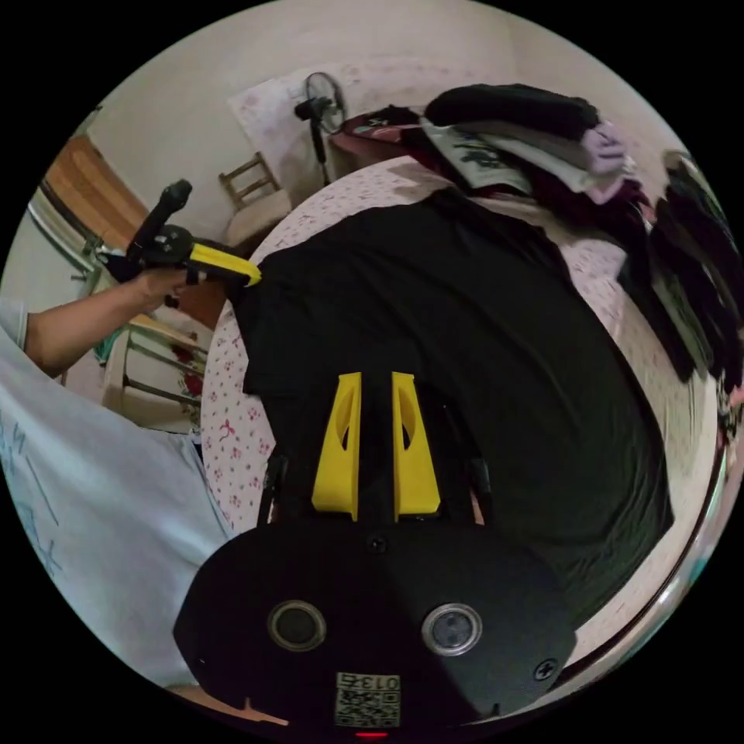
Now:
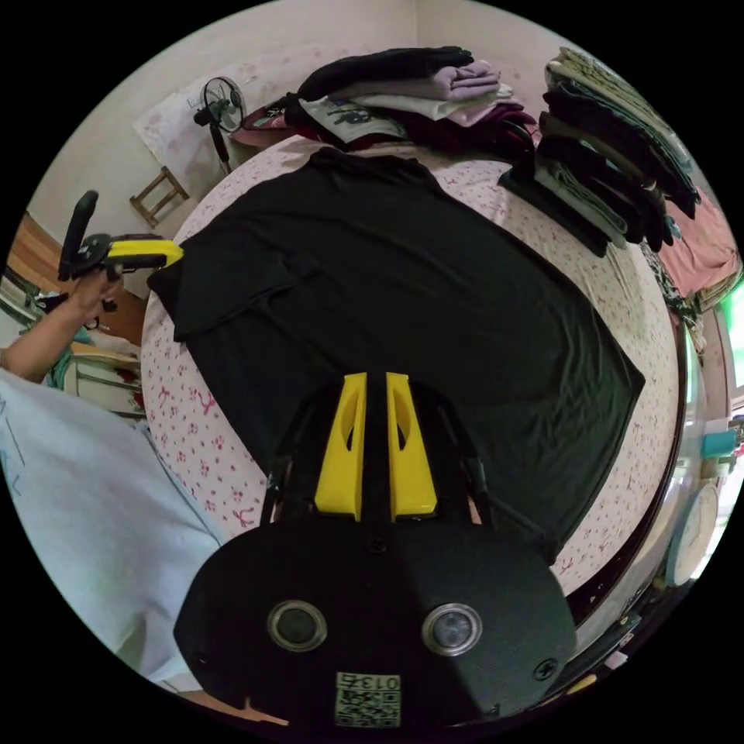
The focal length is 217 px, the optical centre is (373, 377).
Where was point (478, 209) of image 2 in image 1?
[599, 314]
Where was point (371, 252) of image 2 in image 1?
[495, 355]
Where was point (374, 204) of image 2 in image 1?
[502, 284]
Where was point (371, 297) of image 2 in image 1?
[485, 417]
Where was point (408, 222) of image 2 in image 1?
[536, 321]
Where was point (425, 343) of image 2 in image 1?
[522, 481]
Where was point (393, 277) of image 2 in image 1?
[512, 396]
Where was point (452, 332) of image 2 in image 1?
[548, 473]
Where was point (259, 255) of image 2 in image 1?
[365, 311]
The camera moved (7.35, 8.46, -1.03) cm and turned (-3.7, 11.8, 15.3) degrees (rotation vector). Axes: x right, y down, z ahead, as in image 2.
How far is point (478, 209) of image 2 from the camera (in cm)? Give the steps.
Same point in image 1: (599, 314)
Lens distortion: too large to triangulate
Depth ≈ 25.3 cm
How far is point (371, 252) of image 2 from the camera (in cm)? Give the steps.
Same point in image 1: (495, 355)
Lens distortion: too large to triangulate
Depth ≈ 23.2 cm
